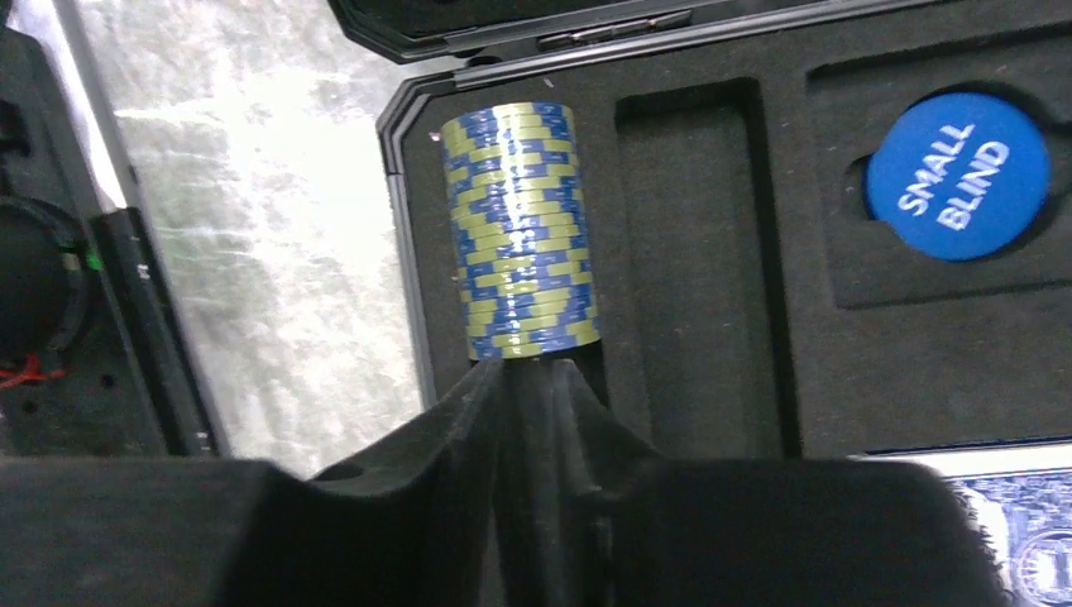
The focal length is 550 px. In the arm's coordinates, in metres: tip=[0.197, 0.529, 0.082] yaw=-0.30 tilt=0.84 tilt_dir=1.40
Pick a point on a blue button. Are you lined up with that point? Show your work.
Blue button: at (958, 170)
Spot straight below the gripper: (555, 342)
Gap right in the image ≈ 0.123 m
Gap up in the image ≈ 0.056 m
Image right, in the arm's axes = (cos(yaw), sin(yaw)) = (cos(-0.30), sin(-0.30)) = (0.955, -0.296)
Image up, in the arm's axes = (-sin(yaw), cos(yaw)) = (0.296, 0.955)
Move = gap right × image right + gap up × image up = 0.123 × (0.955, -0.296) + 0.056 × (0.296, 0.955) = (0.134, 0.017) m
New position = tip + move = (0.197, 0.529) + (0.134, 0.017) = (0.331, 0.546) m
Length of the move = √(0.134² + 0.017²) = 0.135 m
Lined up (within 0.02 m)? 0.135 ≥ 0.02, so no
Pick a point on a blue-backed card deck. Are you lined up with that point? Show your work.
Blue-backed card deck: at (1010, 479)
Spot straight below the gripper: (555, 342)
Gap right in the image ≈ 0.126 m
Gap up in the image ≈ -0.028 m
Image right, in the arm's axes = (cos(yaw), sin(yaw)) = (cos(-0.30), sin(-0.30)) = (0.955, -0.296)
Image up, in the arm's axes = (-sin(yaw), cos(yaw)) = (0.296, 0.955)
Move = gap right × image right + gap up × image up = 0.126 × (0.955, -0.296) + (-0.028) × (0.296, 0.955) = (0.112, -0.064) m
New position = tip + move = (0.197, 0.529) + (0.112, -0.064) = (0.309, 0.465) m
Length of the move = √(0.112² + (-0.064)²) = 0.129 m
Lined up (within 0.02 m)? 0.129 ≥ 0.02, so no
